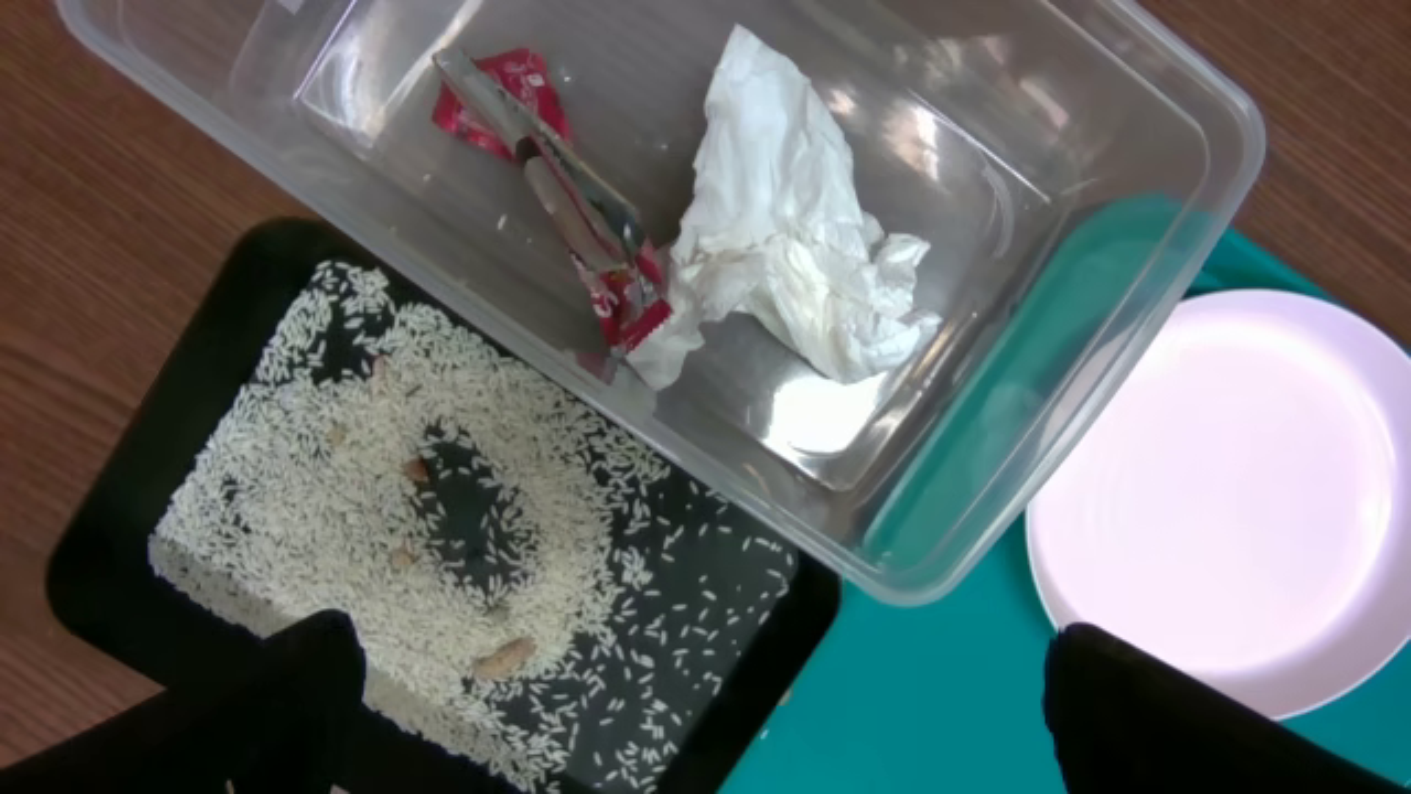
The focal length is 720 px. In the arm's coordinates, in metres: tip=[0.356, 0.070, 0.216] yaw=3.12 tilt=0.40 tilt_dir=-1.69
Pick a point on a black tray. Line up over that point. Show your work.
Black tray: pixel (120, 607)
Going straight down, the gripper lands at: (685, 448)
Offset right in the image ≈ -0.237 m
Offset up in the image ≈ -0.067 m
Image right, in the arm's axes = (cos(yaw), sin(yaw)) = (cos(3.12), sin(3.12)) = (-1.000, 0.022)
Image up, in the arm's axes = (-sin(yaw), cos(yaw)) = (-0.022, -1.000)
Move = offset right × image right + offset up × image up = -0.237 × (-1.000, 0.022) + (-0.067) × (-0.022, -1.000) = (0.238, 0.062) m
New position = tip + move = (0.356, 0.070) + (0.238, 0.062) = (0.594, 0.132) m
Distance to move = √(0.238² + 0.062²) = 0.246 m
Already lined up (within 0.02 m)? 0.246 ≥ 0.02, so no
